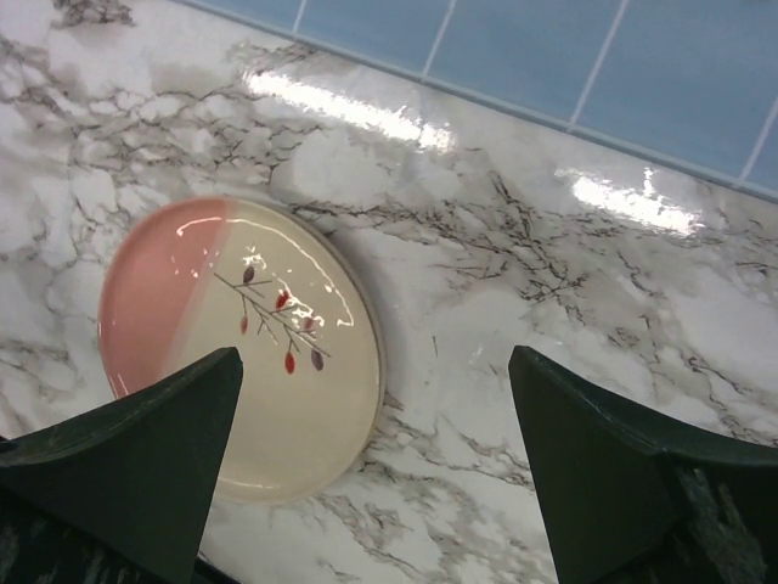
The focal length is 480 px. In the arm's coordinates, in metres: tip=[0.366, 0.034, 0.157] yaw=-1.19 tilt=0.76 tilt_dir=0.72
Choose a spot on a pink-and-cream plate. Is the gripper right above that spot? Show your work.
Pink-and-cream plate: at (212, 274)
Going straight down, the gripper lands at: (454, 290)
Error right in the image ≈ -0.155 m
Error up in the image ≈ 0.007 m
Image right, in the arm's axes = (cos(yaw), sin(yaw)) = (cos(-1.19), sin(-1.19)) = (0.372, -0.928)
Image up, in the arm's axes = (-sin(yaw), cos(yaw)) = (0.928, 0.372)
Move = error right * image right + error up * image up = -0.155 * (0.372, -0.928) + 0.007 * (0.928, 0.372) = (-0.051, 0.146) m
Goal = tip + move = (0.366, 0.034) + (-0.051, 0.146) = (0.315, 0.180) m
Length of the move = sqrt((-0.051)^2 + 0.146^2) = 0.155 m
Lined up (within 0.02 m)? 0.155 >= 0.02, so no
